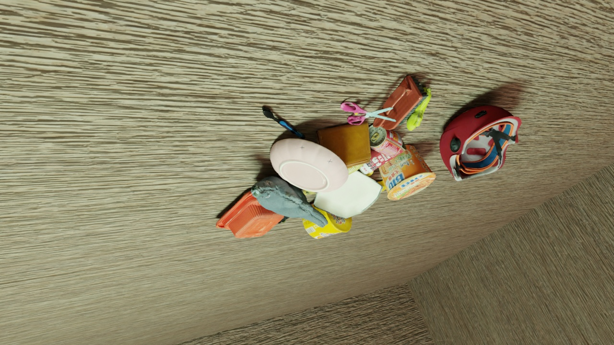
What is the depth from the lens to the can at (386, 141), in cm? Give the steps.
Edges: (369, 137), (404, 147)
Actual size across the view ~ 9.3 cm
Size in the image = sqrt((404 - 369)**2 + (147 - 137)**2) = 36 px
Focal length ~ 440 px
Depth = focal length * actual size / size in the image = 440 * 9.3 / 36 = 113.7 cm
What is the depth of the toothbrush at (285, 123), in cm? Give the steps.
Edges: (262, 106), (303, 139)
Actual size across the view ~ 11.3 cm
Size in the image = sqrt((303 - 262)**2 + (139 - 106)**2) = 53 px
Depth = focal length * actual size / size in the image = 440 * 11.3 / 53 = 93.8 cm
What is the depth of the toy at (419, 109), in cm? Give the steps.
Edges: (430, 88), (409, 130)
Actual size across the view ~ 11.0 cm
Size in the image = sqrt((430 - 409)**2 + (130 - 88)**2) = 47 px
Depth = focal length * actual size / size in the image = 440 * 11.0 / 47 = 103.0 cm
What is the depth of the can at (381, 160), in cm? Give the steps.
Edges: (362, 172), (404, 142)
Actual size across the view ~ 14.0 cm
Size in the image = sqrt((404 - 362)**2 + (172 - 142)**2) = 52 px
Depth = focal length * actual size / size in the image = 440 * 14.0 / 52 = 118.5 cm
